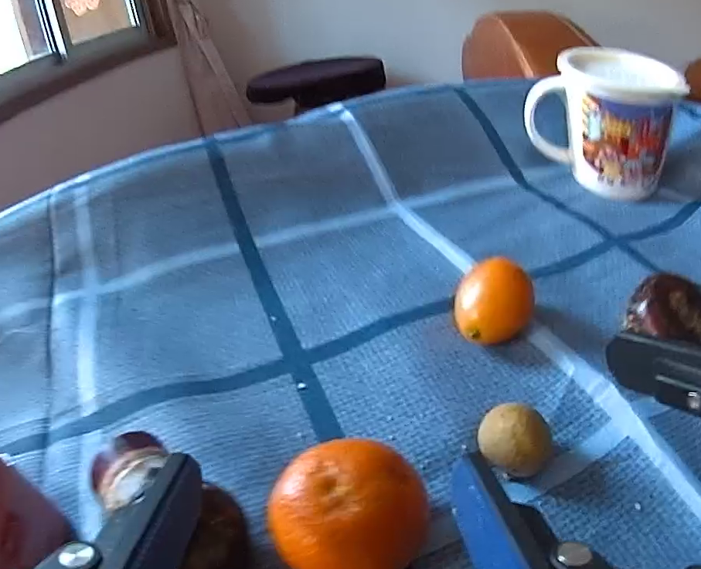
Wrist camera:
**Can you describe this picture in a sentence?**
Fruit and other small round items sit on a table covered with a blue checked cloth, with gripper jaws at the bottom and seats and a window behind.

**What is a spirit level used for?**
Checking that a surface is level

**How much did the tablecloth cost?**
Can't tell from the photo

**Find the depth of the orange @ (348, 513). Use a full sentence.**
By my estimate, the orange @ (348, 513) is 11.4 cm from the camera.

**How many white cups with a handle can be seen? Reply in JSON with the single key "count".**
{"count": 1}

